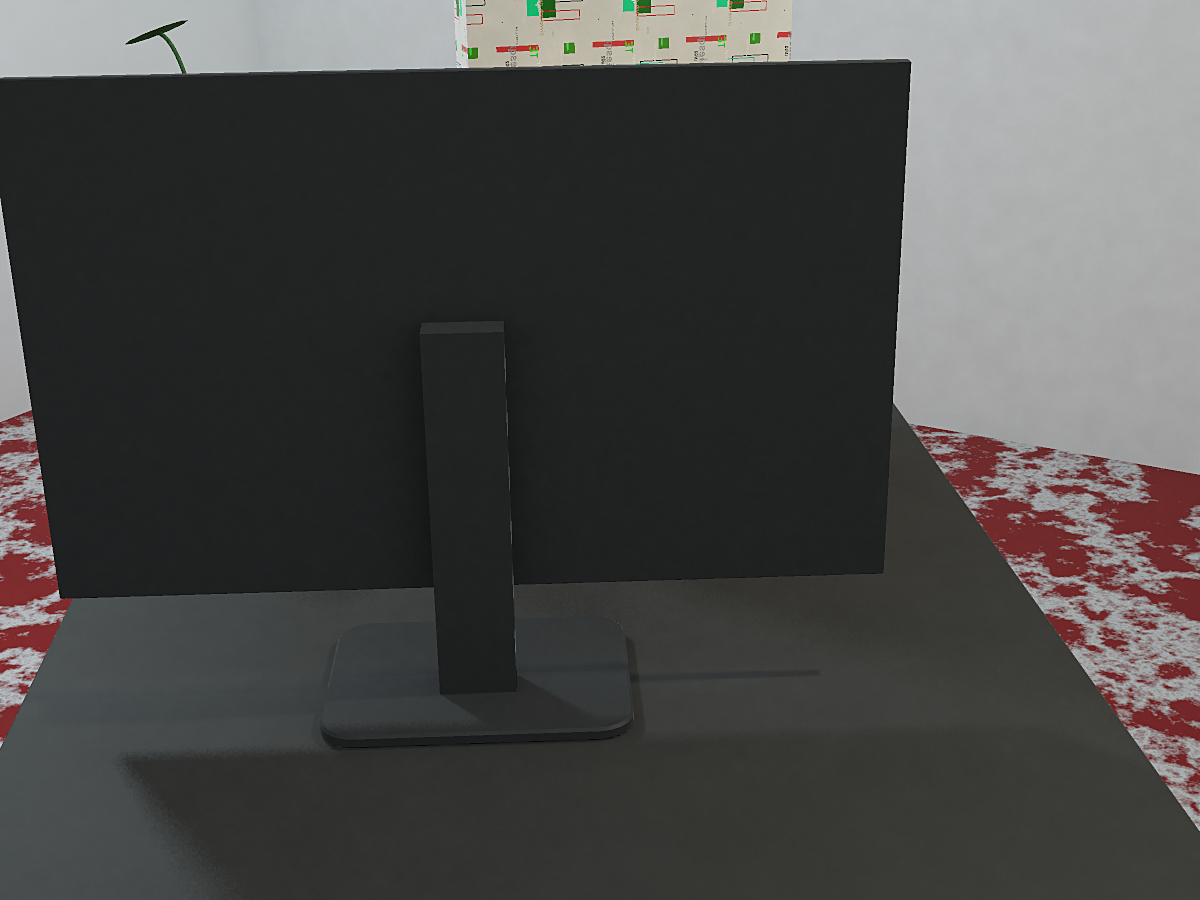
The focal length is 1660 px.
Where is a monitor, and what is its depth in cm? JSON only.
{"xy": [460, 351], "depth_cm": 109.2}
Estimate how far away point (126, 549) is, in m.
1.16
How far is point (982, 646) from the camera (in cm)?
126.2
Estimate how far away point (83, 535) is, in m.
1.16
